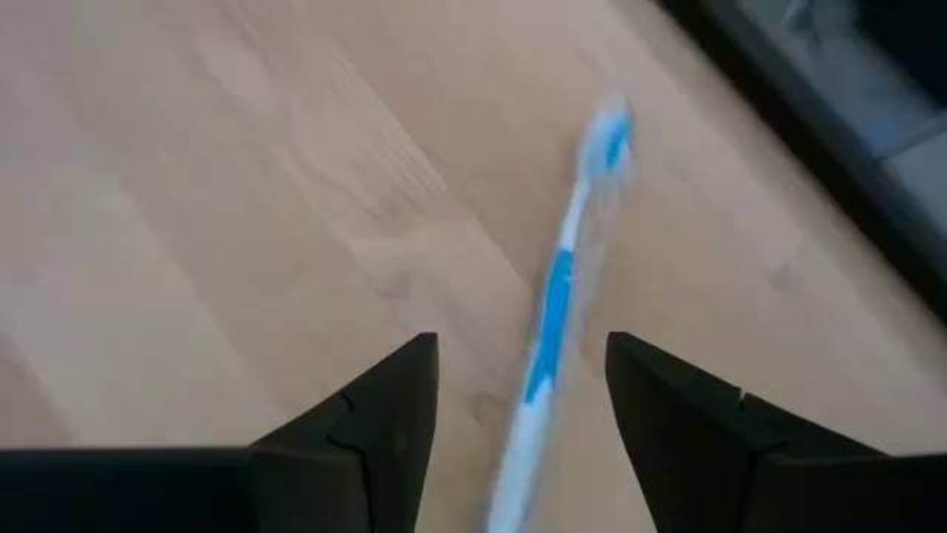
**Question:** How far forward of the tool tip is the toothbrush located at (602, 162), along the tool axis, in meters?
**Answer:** ~0.11 meters

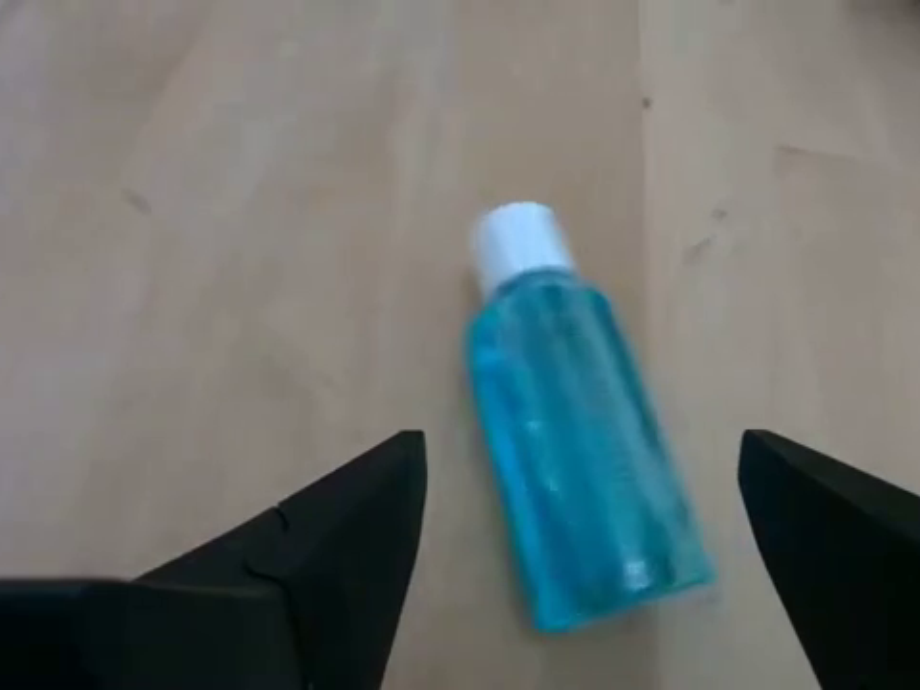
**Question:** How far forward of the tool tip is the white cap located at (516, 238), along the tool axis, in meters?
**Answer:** ~0.05 meters

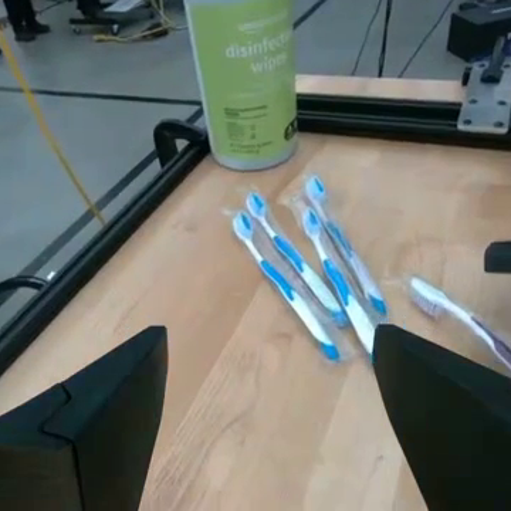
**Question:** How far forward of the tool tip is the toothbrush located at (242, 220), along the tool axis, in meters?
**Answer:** ~0.34 meters

